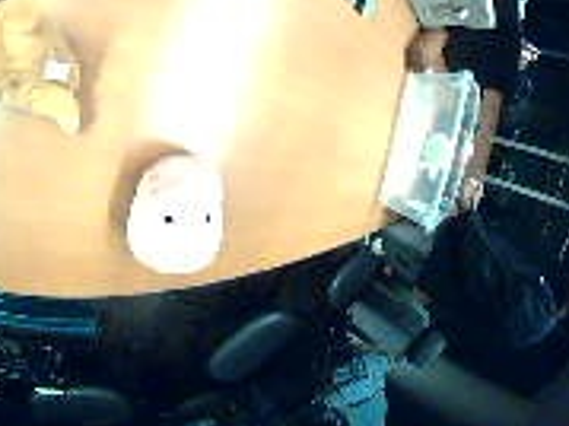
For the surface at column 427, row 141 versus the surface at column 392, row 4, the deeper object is the surface at column 427, row 141.
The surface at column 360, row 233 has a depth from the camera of 0.772 m.
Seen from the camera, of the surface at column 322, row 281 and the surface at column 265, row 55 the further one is the surface at column 322, row 281.
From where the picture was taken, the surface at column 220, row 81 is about 0.275 m away.
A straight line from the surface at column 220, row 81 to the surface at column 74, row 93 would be 0.182 m long.
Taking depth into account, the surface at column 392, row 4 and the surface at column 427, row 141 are 0.375 m apart.
